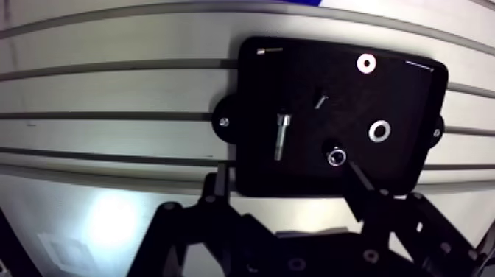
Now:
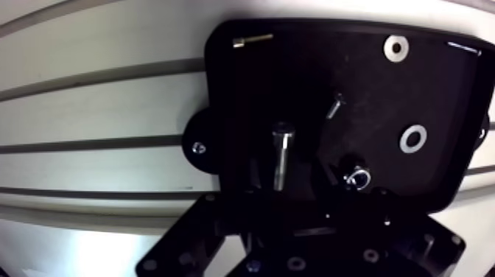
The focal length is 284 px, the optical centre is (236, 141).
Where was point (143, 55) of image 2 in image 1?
[191, 53]
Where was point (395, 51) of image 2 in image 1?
[365, 65]
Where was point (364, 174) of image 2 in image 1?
[341, 153]
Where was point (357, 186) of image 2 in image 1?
[335, 162]
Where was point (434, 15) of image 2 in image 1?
[397, 41]
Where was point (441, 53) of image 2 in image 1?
[401, 68]
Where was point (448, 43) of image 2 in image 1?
[406, 61]
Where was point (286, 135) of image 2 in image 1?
[287, 115]
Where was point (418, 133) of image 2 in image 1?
[383, 127]
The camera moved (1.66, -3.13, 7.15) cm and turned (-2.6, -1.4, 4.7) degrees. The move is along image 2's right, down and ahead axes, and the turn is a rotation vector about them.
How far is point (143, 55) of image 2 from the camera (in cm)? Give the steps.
In image 1: (191, 53)
Lens distortion: too large to triangulate
Estimated depth ≈ 15.6 cm
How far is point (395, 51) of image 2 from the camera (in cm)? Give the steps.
In image 1: (365, 65)
Lens distortion: too large to triangulate
Estimated depth ≈ 14.5 cm
